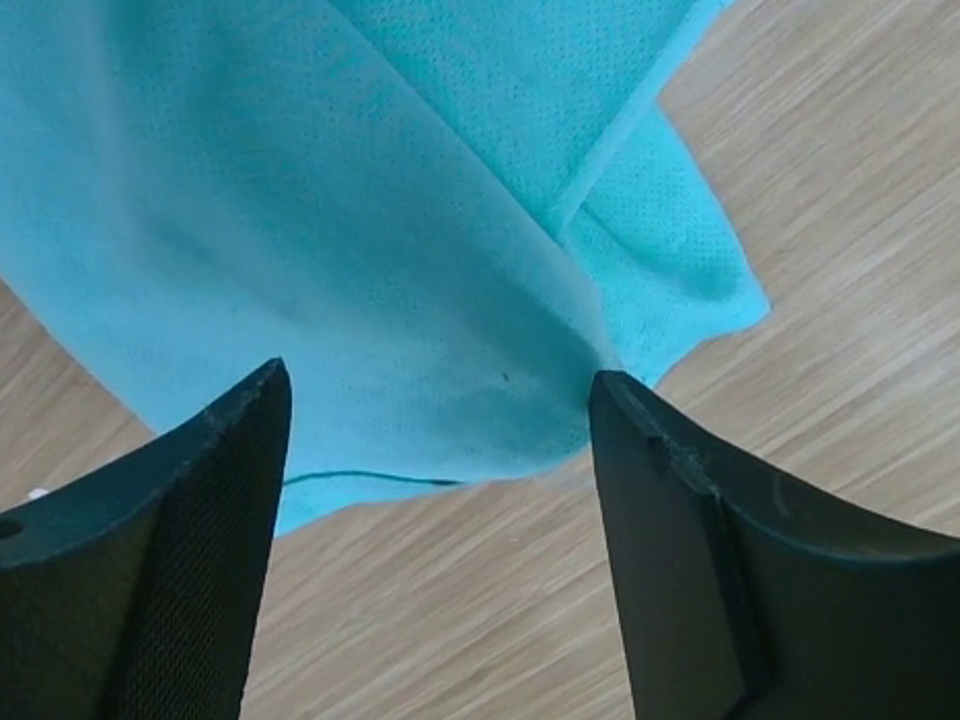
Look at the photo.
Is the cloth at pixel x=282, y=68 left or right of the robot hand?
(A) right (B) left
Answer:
B
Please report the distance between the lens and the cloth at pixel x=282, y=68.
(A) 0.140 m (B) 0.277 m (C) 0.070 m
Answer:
A
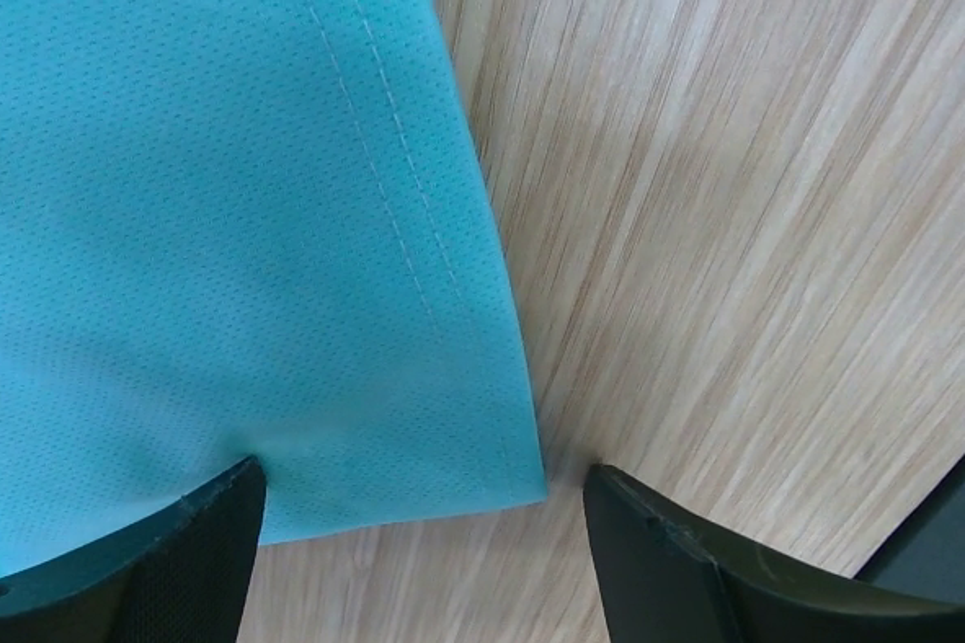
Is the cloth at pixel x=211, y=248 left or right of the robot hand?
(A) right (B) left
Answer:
B
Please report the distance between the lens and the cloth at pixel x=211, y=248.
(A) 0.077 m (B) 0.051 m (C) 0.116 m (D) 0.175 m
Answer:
C
